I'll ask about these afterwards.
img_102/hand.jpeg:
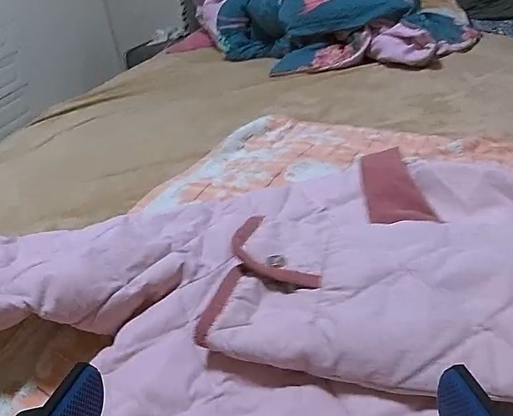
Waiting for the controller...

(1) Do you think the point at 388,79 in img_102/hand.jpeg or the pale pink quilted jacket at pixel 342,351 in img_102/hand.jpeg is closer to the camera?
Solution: The pale pink quilted jacket at pixel 342,351 in img_102/hand.jpeg.
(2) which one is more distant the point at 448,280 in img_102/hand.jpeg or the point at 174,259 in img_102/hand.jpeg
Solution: The point at 174,259 in img_102/hand.jpeg.
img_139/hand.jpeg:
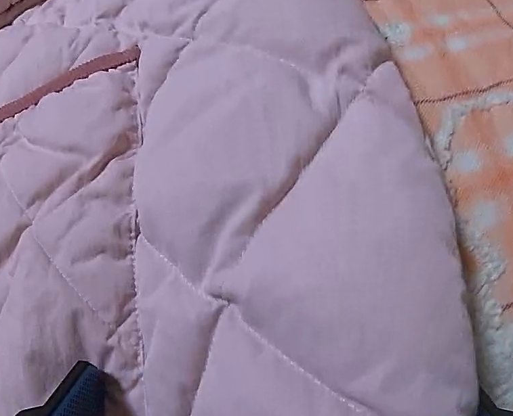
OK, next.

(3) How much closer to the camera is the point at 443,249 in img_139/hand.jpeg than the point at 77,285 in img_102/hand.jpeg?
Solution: 215 millimetres.
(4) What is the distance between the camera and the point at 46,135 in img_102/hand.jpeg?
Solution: 1033 millimetres.
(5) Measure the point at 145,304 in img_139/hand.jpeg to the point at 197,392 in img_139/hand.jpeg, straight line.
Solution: 29 millimetres.
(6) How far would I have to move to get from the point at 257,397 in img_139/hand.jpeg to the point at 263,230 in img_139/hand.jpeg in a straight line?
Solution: 41 millimetres.
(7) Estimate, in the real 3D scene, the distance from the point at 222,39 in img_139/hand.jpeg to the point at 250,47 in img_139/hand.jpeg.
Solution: 15 millimetres.
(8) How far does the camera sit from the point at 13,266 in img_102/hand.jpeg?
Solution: 314 millimetres.
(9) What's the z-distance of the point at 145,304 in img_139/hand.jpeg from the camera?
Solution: 109 millimetres.
